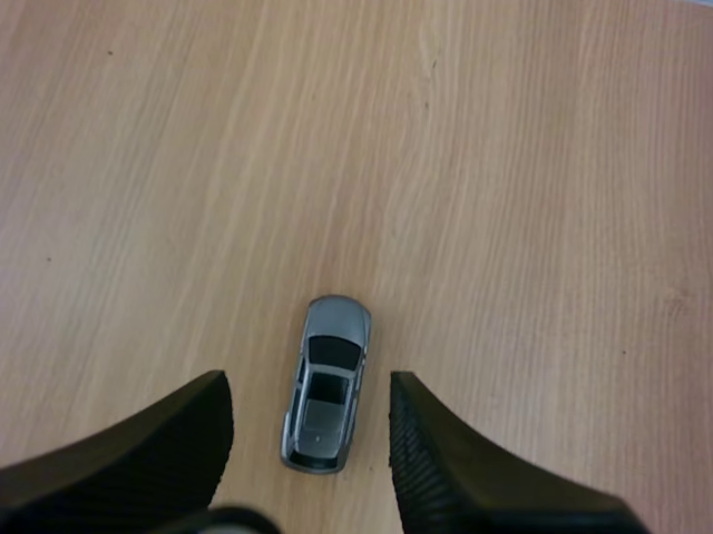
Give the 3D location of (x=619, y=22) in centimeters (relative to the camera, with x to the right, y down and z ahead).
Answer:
(13.7, -13.1, 22.4)

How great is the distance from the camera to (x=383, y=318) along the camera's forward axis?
0.606 feet

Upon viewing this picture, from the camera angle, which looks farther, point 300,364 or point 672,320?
point 672,320

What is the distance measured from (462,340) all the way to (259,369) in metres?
0.087

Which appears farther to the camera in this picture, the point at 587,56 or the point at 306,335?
the point at 587,56

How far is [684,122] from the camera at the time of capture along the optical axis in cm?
21.6

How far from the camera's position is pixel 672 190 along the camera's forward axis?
208mm

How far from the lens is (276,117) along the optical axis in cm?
19.8

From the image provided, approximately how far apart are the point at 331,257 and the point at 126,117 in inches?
4.41

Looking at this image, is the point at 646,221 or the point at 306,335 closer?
the point at 306,335

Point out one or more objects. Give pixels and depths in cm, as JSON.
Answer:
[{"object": "car", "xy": [326, 384], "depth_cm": 15.7}]

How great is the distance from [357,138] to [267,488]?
0.506 feet

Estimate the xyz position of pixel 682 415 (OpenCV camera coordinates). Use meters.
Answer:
(0.142, 0.063, 0.188)

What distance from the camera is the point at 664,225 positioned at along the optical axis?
0.671ft

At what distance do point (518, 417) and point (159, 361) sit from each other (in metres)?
0.150

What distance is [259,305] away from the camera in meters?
0.181

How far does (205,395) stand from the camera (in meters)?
0.109

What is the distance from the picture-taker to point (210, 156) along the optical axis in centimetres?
19.2
